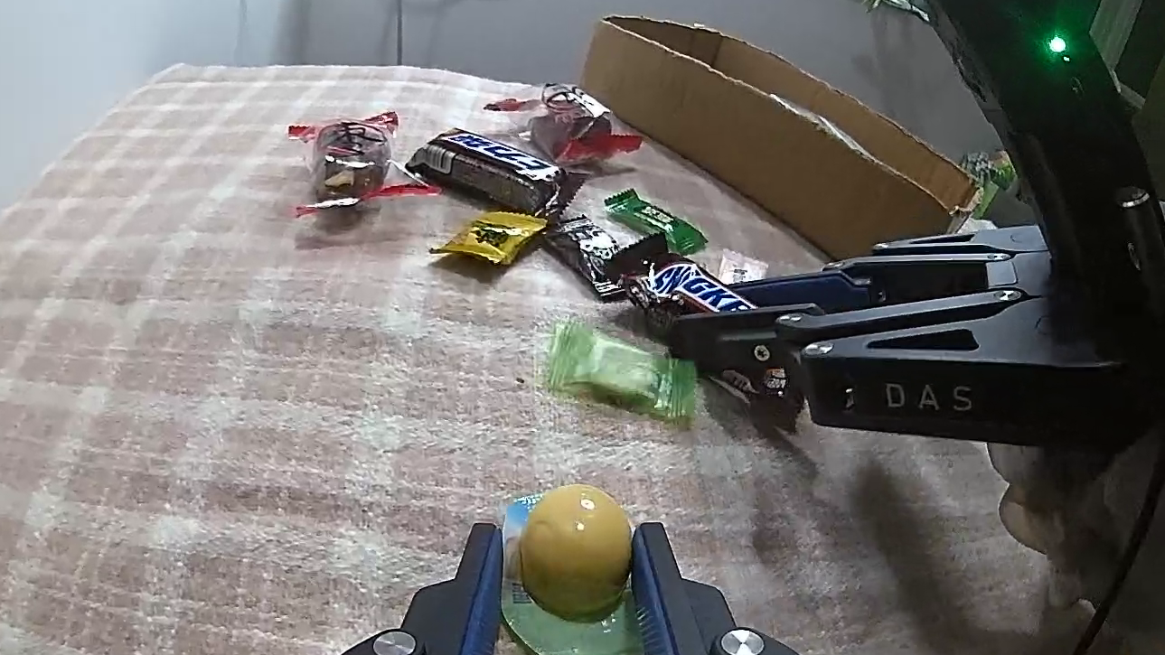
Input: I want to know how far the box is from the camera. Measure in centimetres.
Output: 27.1 cm
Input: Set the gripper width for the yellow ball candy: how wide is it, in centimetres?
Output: 2.3 cm
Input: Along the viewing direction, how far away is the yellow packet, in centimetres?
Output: 19.8 cm
